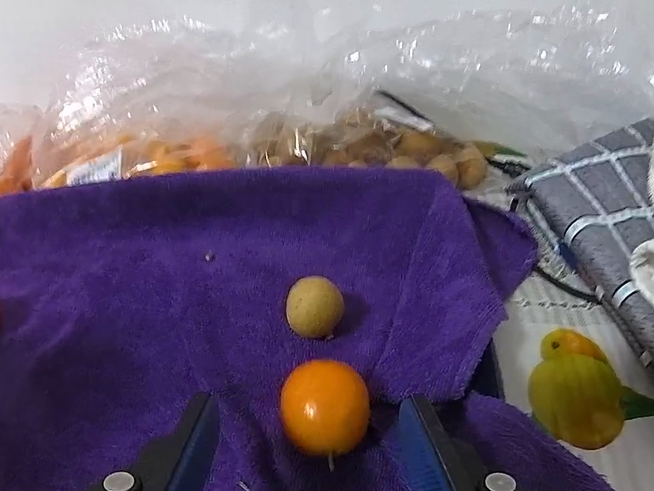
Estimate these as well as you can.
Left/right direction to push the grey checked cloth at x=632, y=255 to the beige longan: left.
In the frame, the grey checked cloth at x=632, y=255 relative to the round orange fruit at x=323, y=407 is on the right.
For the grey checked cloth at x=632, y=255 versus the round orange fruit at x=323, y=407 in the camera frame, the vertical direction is up.
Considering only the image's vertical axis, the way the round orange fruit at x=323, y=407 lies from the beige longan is down.
